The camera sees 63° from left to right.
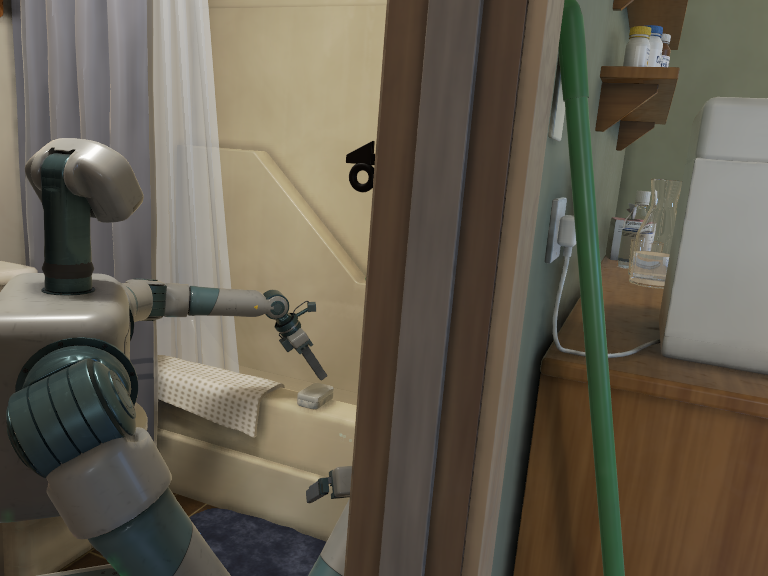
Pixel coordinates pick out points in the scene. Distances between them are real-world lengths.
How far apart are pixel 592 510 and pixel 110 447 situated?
628mm

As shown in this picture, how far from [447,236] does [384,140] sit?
106 millimetres

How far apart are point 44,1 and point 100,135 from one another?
44.1 centimetres

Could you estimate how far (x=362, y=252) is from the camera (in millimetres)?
2443

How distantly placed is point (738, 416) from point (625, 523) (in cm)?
20.9

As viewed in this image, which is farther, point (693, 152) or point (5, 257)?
point (5, 257)

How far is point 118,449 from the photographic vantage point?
0.678 metres

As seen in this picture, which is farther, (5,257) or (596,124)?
(5,257)

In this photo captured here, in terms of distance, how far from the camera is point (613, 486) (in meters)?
0.686

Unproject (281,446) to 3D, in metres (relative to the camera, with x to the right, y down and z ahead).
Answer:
(-0.304, 0.470, 1.857)

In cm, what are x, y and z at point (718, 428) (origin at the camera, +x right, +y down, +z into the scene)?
(42.0, 17.7, 78.7)

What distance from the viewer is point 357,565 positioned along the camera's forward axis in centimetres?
64.8

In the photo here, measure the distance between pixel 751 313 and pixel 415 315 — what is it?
536 millimetres

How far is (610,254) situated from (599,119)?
2.612ft

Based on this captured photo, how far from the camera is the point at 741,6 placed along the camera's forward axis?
7.663 ft

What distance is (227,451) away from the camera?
75.67 inches

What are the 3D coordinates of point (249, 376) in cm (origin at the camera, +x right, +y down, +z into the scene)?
(-42.6, 28.1, 198.6)

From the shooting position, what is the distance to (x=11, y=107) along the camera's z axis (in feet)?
6.382

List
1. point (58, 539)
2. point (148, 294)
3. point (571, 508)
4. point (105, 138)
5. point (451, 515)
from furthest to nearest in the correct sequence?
point (105, 138), point (58, 539), point (148, 294), point (571, 508), point (451, 515)

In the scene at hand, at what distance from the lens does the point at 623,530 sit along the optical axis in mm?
853

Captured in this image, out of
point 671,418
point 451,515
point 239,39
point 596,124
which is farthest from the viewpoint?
point 239,39

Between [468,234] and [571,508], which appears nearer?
[468,234]

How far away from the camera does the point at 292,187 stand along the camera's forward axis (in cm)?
249.8
